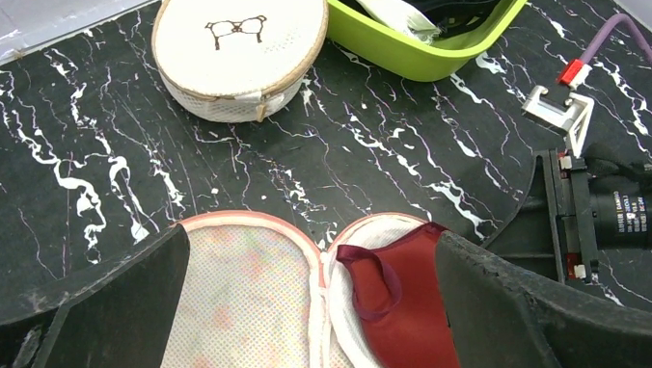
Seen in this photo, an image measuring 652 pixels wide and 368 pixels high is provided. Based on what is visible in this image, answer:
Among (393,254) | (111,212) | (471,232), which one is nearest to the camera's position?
(393,254)

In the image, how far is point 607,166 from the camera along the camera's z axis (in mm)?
307

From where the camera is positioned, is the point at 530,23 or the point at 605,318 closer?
the point at 605,318

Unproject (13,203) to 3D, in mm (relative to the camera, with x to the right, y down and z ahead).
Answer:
(-295, 19, 381)

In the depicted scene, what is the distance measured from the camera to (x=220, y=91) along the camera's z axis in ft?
1.157

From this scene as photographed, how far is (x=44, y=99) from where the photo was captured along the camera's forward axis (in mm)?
428

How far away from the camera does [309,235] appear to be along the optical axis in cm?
40.1

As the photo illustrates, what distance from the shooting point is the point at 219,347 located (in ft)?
1.147

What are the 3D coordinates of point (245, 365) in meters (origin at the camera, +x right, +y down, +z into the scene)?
(-0.068, 0.153, 0.346)

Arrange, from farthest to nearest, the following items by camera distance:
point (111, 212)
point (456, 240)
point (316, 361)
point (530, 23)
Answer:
point (530, 23)
point (111, 212)
point (316, 361)
point (456, 240)

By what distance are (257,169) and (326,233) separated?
0.316 feet

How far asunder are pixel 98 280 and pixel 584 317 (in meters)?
0.101

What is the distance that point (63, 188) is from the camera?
0.393 m

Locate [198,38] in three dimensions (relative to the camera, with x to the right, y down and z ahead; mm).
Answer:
(-113, -129, 366)

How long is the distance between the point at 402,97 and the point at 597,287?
277 millimetres

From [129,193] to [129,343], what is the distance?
1.076 ft

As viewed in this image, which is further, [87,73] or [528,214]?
[87,73]

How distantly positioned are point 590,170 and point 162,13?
0.384m

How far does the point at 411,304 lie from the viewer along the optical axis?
349mm

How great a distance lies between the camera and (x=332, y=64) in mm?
487

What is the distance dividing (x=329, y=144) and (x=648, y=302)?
1.155 ft

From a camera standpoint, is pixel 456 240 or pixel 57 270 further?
pixel 57 270

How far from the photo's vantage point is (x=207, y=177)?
414mm
